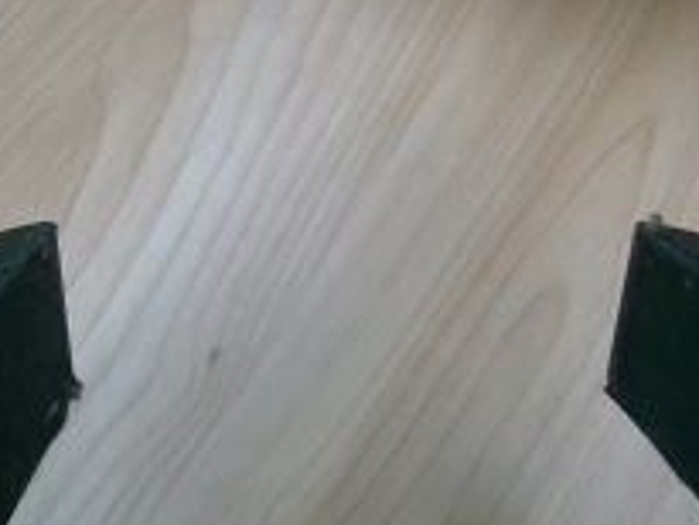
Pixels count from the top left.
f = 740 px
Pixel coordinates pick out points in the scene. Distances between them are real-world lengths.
Measured point to point, the spot at (247, 271) and the spot at (90, 22) are 94 mm apart.
Along the optical axis, the spot at (90, 22) is offset behind the spot at (397, 496) by 61 mm.
Along the camera's viewing axis, the spot at (533, 172) is 177 mm out.
The picture puts the spot at (93, 8) at a depth of 209 mm.
